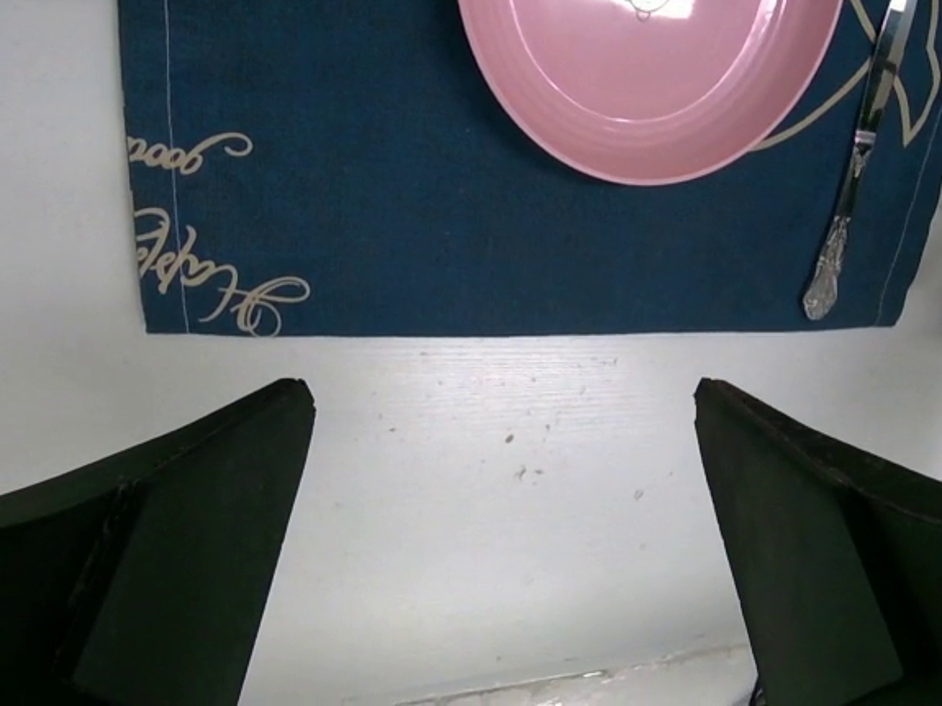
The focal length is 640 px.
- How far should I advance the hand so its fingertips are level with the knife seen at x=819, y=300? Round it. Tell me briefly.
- About 7 inches, forward only.
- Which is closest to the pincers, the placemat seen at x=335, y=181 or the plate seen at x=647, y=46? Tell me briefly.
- closer: the placemat
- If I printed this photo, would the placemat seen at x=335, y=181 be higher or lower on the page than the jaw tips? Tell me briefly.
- In the photo, the placemat seen at x=335, y=181 appears higher than the jaw tips.
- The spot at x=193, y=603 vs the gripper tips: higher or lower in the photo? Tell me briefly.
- In the photo, the spot at x=193, y=603 appears lower than the gripper tips.
